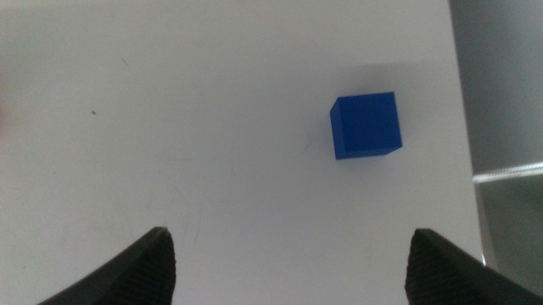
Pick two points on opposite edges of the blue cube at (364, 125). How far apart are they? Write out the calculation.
Physical size ~ 6.0 cm
Endpoints: (332, 129), (398, 122)
Size in the image = sqrt((398 - 332)**2 + (129 - 122)**2) = 66 px
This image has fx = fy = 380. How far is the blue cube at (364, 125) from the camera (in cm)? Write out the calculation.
Depth = focal length * physical size / size in the image = 380 * 6.0 / 66 = 34.5 cm
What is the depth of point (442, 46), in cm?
39.1
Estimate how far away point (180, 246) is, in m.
0.363
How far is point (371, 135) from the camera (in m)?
0.323
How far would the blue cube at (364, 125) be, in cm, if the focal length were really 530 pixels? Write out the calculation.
Depth = focal length * physical size / size in the image = 530 * 6.0 / 66 = 48.2 cm
